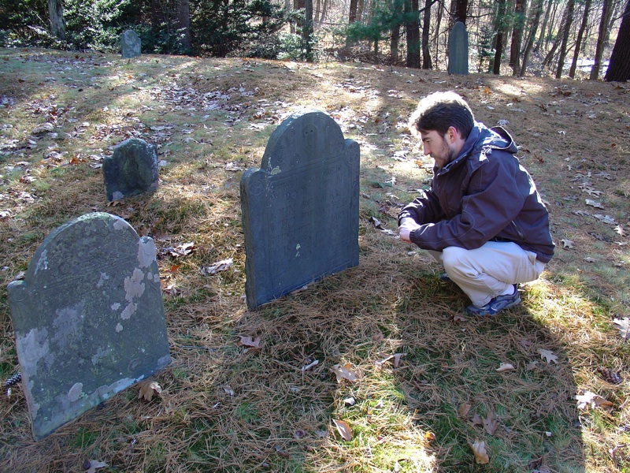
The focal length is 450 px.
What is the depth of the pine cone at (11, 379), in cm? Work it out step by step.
Opposite edges: (2, 386), (21, 375)
True span ≈ 15.2 cm
Apparent span = √((21 - 2)² + (386 - 375)²) = 22 px
Distance = focal length × true span / apparent span = 450 × 15.2 / 22 = 310.9 cm
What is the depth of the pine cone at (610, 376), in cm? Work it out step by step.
Opposite edges: (596, 370), (621, 379)
True span ≈ 19.0 cm
Apparent span = √((621 - 596)² + (379 - 370)²) = 27 px
Distance = focal length × true span / apparent span = 450 × 19.0 / 27 = 316.7 cm
